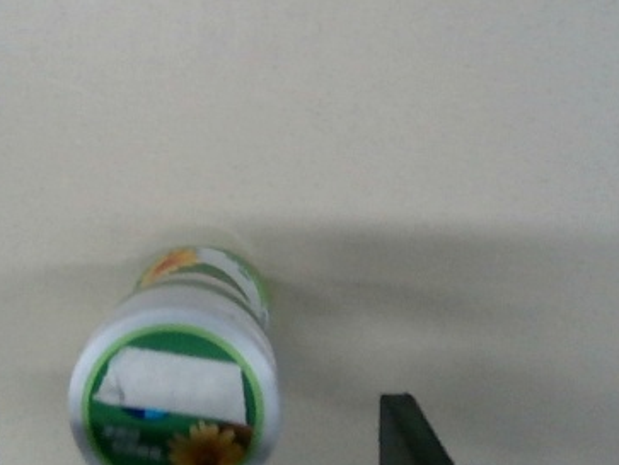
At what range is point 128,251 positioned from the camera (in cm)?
24.0

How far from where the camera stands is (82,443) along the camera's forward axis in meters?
0.166

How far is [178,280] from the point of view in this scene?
18.9cm

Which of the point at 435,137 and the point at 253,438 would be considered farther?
the point at 435,137

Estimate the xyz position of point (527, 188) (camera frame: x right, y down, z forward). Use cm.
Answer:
(7.8, -1.7, 24.8)

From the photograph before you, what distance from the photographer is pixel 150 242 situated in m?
0.240

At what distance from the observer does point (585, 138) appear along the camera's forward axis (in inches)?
9.72

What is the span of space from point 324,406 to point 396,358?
0.107 feet

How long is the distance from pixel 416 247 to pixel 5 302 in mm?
155

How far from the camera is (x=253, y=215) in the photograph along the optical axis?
9.51 inches

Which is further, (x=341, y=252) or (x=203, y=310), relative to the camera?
(x=341, y=252)

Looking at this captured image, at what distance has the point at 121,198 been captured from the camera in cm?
23.6

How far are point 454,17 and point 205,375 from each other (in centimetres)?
15.3

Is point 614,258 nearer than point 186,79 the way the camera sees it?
No

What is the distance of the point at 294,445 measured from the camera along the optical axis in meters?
0.259

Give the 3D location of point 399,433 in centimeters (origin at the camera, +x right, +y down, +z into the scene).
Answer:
(1.6, 3.7, 12.7)

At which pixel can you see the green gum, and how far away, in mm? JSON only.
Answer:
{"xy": [174, 396], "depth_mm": 164}

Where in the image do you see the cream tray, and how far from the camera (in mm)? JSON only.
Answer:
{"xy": [495, 106], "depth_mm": 242}

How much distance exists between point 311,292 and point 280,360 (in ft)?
0.094
